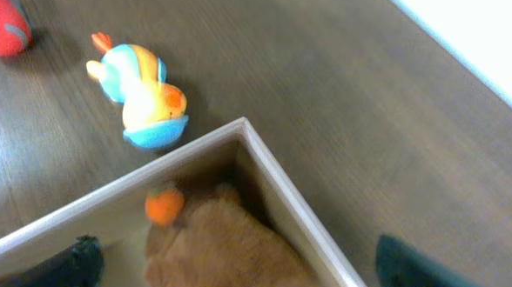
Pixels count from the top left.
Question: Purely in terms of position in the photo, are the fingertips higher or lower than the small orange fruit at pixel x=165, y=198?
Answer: The fingertips are lower in the photo.

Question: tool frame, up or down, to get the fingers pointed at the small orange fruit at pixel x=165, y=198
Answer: Move down.

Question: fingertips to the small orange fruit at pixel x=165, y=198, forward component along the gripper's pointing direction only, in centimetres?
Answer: About 7.0 centimetres along the axis.

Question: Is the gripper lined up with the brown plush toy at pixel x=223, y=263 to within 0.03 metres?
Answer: no

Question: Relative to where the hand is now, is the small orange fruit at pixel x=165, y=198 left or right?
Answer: Left.

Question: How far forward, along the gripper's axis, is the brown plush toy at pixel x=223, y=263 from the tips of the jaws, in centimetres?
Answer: Roughly 4.1 centimetres ahead of the tips.

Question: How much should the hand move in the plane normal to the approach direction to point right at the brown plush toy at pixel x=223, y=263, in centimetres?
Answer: It's 0.5 centimetres to the left and 4.9 centimetres down.

